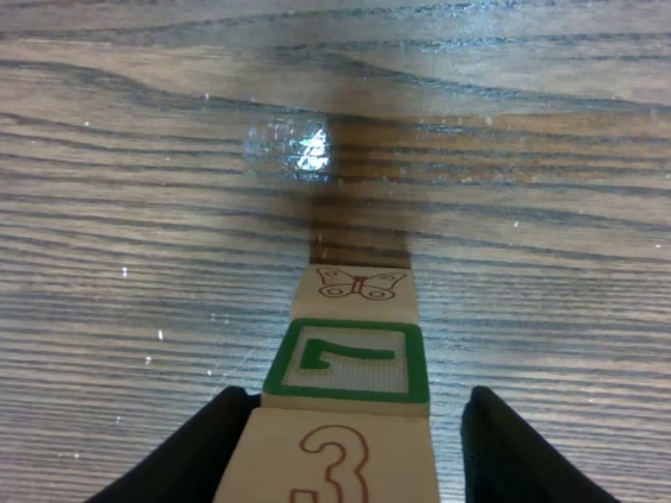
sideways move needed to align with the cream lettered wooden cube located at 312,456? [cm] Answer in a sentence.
The left/right displacement of the cream lettered wooden cube located at 312,456 relative to the tool tip is 0.4 centimeters to the left.
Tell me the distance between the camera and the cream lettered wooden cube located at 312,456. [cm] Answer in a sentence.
In camera coordinates, the cream lettered wooden cube located at 312,456 has a depth of 6.6 centimeters.
